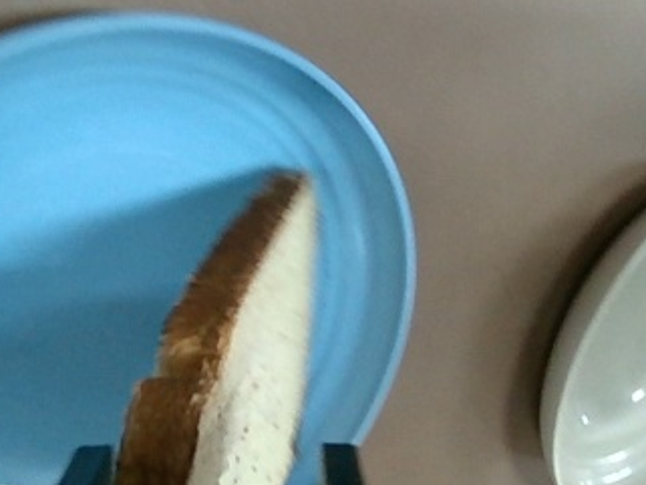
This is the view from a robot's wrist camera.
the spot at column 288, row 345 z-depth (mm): 217
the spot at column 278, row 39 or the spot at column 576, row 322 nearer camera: spot at column 278, row 39
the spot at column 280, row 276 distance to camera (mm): 205
